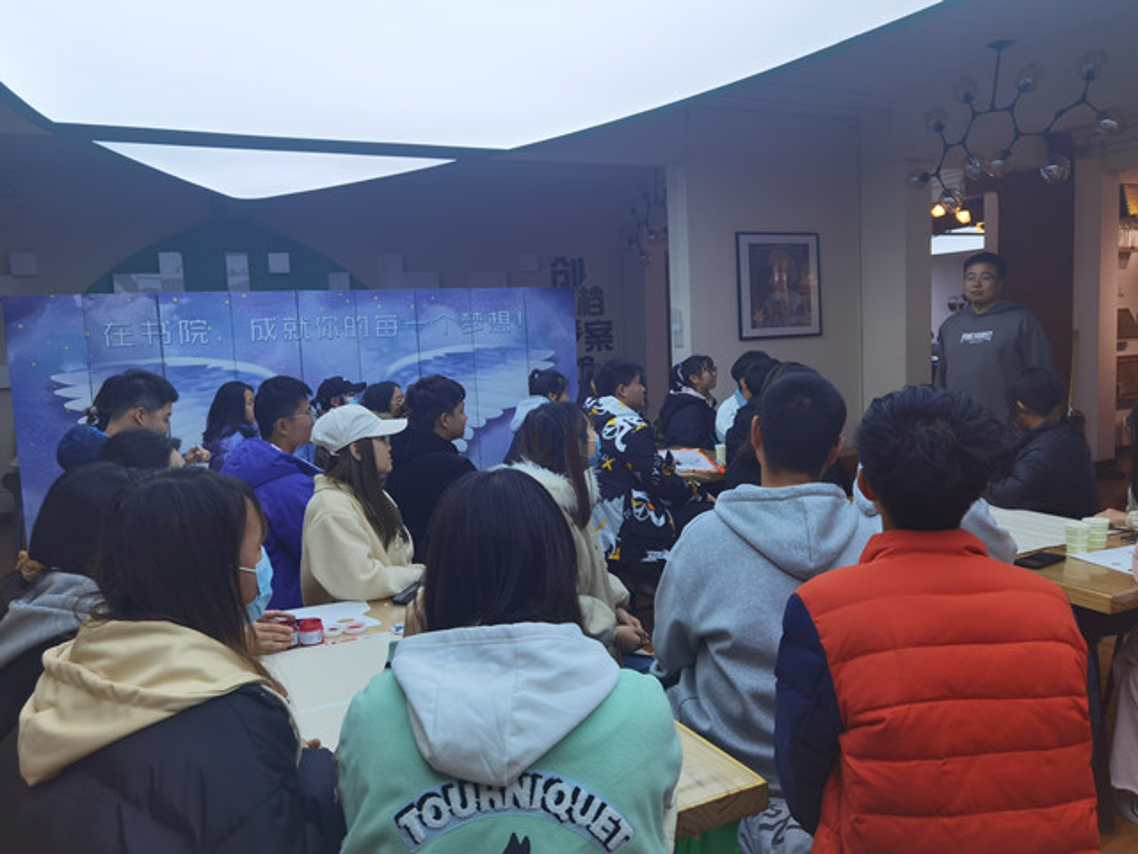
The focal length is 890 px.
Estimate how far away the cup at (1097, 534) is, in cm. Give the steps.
Endpoints: (1095, 516), (1095, 551)
True size ≈ 10.0 cm
Size in pixels = 551 - 516 = 35 px
Distance from the camera = focal length × true size / size in pixels = 890 × 10.0 / 35 = 254.3 cm
